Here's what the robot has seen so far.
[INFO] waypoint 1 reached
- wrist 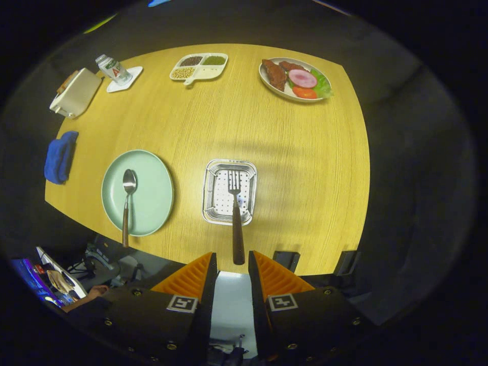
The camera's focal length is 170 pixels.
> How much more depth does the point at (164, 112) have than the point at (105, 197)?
51 mm
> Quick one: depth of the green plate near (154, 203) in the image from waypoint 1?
326 mm
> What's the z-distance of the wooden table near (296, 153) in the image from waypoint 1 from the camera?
337 mm
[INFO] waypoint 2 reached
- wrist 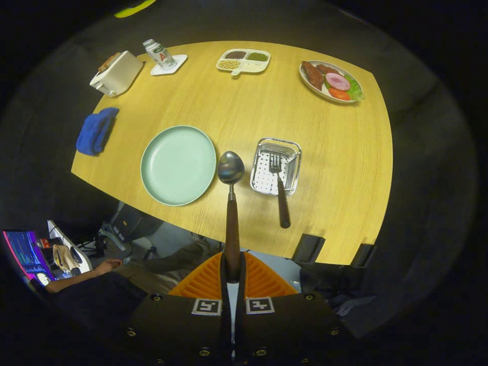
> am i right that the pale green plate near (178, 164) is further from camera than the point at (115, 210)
nope
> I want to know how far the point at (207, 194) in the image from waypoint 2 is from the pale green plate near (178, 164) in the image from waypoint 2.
113 mm
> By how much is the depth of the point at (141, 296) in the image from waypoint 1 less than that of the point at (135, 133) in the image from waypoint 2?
368 mm
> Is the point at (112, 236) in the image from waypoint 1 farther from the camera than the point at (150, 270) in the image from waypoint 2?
nope
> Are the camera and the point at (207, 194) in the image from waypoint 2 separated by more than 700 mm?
nope
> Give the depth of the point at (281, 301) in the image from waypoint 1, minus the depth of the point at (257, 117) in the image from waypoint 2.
-318 mm
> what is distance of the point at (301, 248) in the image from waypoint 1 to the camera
316 mm
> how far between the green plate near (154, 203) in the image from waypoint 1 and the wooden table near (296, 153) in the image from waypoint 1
330 mm
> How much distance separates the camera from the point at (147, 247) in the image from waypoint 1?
320 mm
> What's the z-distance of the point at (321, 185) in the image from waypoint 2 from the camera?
341 mm
